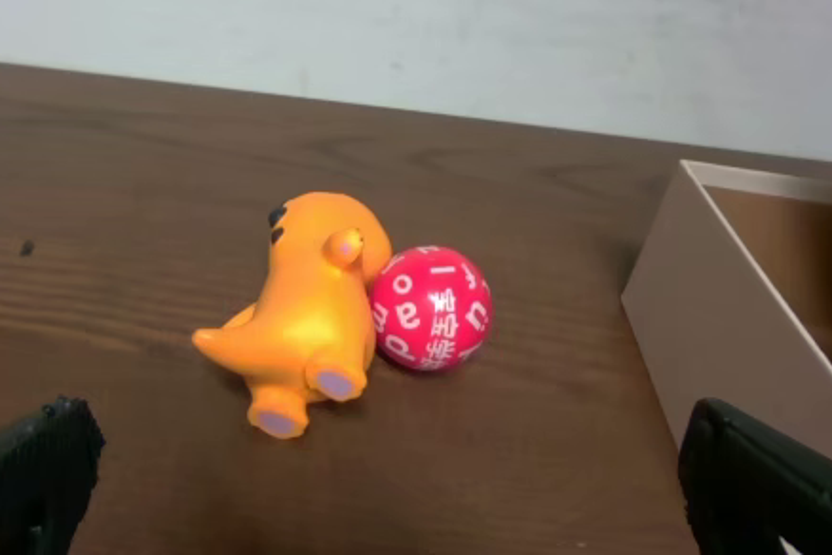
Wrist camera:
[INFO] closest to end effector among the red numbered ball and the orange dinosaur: The orange dinosaur.
